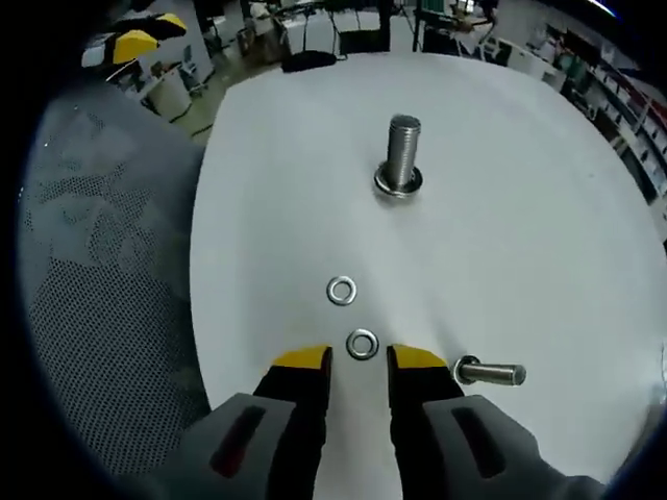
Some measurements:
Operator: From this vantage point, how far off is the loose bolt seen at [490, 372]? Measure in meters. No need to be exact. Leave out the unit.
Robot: 0.08
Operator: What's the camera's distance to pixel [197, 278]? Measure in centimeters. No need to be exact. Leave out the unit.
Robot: 15
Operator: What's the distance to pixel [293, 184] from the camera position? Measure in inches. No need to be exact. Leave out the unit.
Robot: 7
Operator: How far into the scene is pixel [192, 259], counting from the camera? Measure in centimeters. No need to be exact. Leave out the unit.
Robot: 15
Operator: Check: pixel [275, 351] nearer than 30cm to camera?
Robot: Yes.
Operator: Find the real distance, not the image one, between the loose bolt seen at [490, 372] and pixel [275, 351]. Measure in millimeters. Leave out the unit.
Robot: 123
